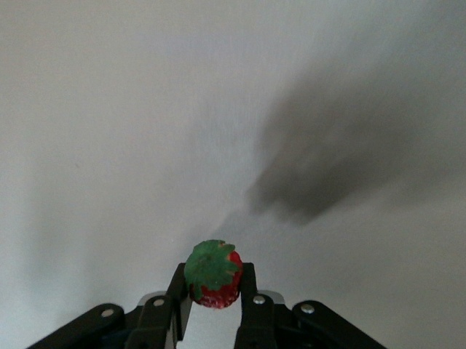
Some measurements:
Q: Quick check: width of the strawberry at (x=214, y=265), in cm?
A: about 2.9 cm
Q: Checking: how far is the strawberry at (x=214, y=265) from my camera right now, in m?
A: about 0.141 m
